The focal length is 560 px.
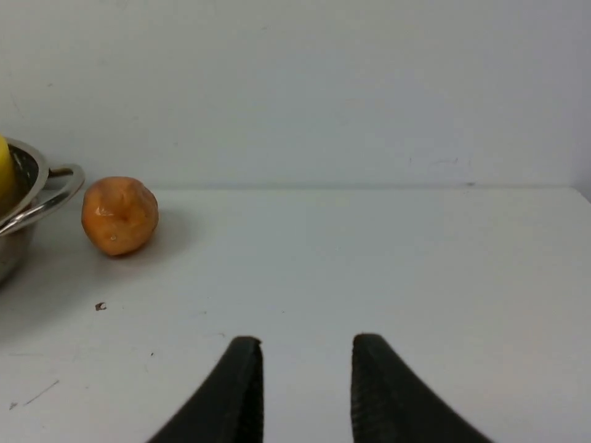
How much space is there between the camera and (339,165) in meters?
0.558

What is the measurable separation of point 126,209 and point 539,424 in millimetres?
299

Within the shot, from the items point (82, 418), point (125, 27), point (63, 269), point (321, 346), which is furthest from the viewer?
point (125, 27)

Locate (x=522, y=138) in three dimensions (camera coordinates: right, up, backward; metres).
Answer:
(0.215, 0.079, -0.541)

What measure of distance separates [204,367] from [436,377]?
0.440ft

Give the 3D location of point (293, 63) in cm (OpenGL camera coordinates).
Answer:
(-0.2, 14.4, -51.0)

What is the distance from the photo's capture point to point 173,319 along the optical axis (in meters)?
0.360

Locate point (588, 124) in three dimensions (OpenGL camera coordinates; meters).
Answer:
(0.272, 0.090, -0.532)

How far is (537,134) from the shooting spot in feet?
1.765

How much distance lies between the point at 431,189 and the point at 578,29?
7.20 inches

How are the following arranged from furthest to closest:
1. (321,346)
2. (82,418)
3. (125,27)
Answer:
(125,27)
(321,346)
(82,418)

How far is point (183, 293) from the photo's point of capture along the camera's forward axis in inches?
15.22

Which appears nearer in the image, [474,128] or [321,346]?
[321,346]

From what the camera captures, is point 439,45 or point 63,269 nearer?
point 63,269

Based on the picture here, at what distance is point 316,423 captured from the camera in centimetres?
29.1

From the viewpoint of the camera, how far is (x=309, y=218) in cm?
49.0

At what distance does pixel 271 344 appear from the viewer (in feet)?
1.120

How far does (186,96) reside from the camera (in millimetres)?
526

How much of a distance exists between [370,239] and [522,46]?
0.220 metres

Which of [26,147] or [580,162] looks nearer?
[26,147]

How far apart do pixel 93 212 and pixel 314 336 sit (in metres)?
0.185

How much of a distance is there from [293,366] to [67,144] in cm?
35.3

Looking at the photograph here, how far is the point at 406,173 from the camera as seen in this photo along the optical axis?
0.559m
